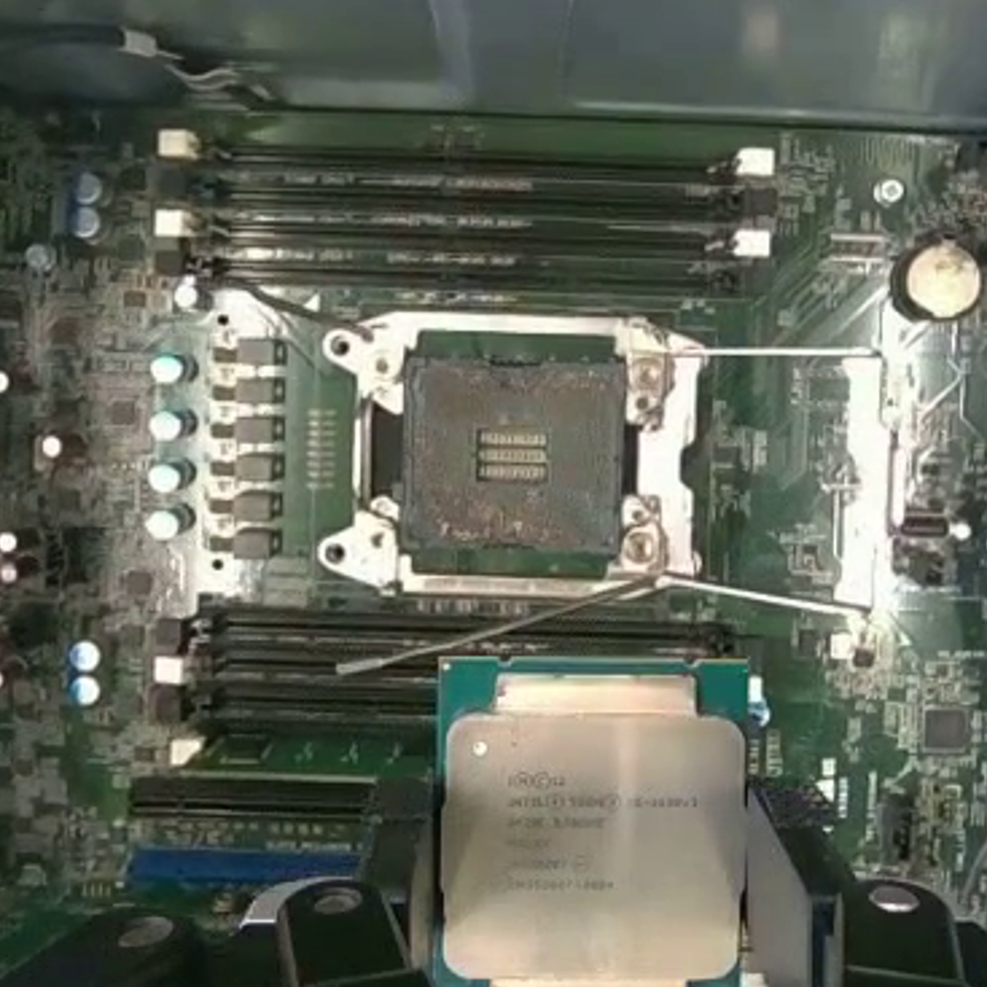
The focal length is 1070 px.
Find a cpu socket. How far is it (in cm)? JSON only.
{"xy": [517, 439], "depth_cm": 28.8}
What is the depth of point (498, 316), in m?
0.289
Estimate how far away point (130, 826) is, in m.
0.293
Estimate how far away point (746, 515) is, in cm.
29.2
